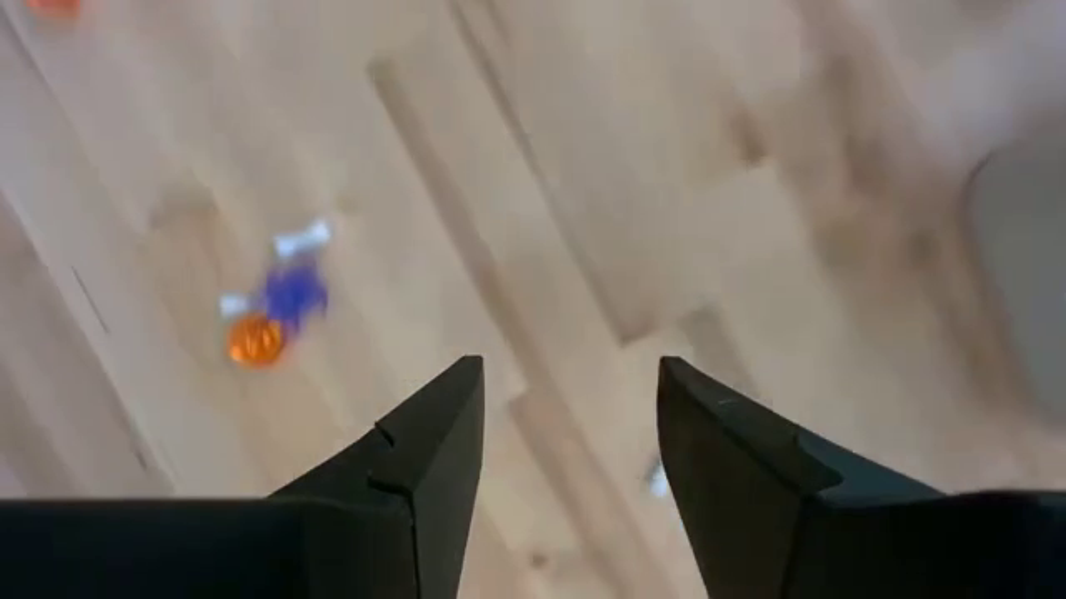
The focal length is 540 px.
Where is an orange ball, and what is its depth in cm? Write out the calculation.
Location: (257, 335)
Opposite edges: (256, 313), (256, 366)
Apparent span = 366 - 313 = 53 px
Actual span ~ 2.3 cm
Depth = focal length * actual span / apparent span = 540 * 2.3 / 53 = 23.4 cm
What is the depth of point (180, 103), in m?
0.234
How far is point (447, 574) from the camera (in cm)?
7.6
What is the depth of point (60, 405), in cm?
25.6
